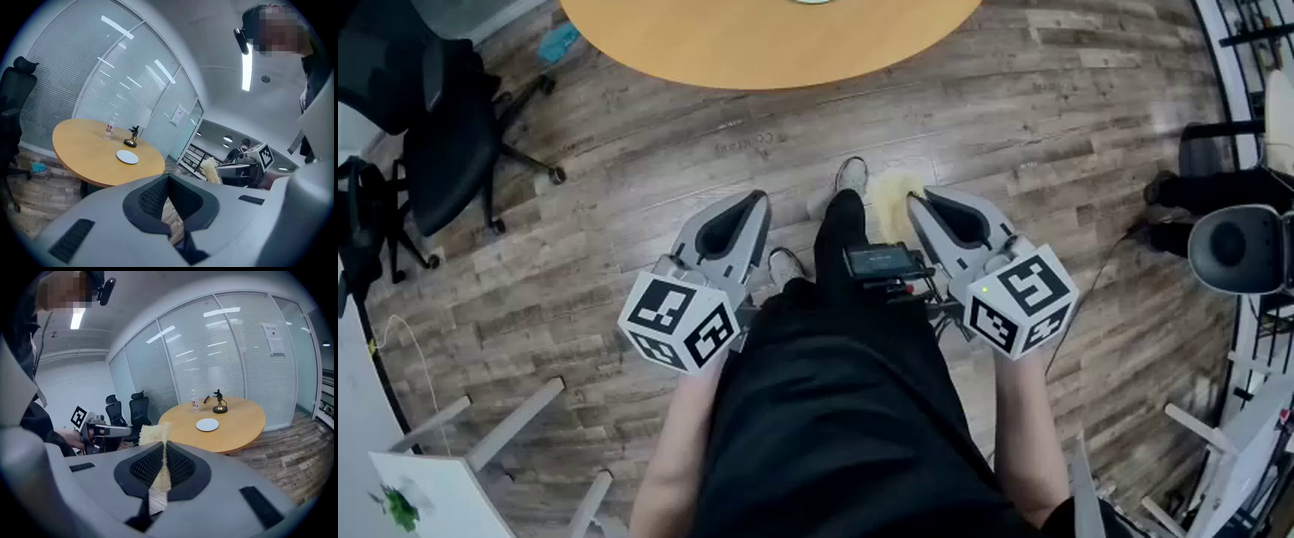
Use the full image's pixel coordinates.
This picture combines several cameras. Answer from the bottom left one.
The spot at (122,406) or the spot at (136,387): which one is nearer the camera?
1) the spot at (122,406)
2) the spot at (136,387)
2

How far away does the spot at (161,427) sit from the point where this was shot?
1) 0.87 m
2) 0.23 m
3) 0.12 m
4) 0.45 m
3

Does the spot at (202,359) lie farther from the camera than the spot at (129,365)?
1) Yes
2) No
2

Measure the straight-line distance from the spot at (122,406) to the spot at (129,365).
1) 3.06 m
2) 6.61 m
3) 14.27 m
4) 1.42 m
4

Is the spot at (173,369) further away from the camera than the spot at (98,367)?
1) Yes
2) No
2

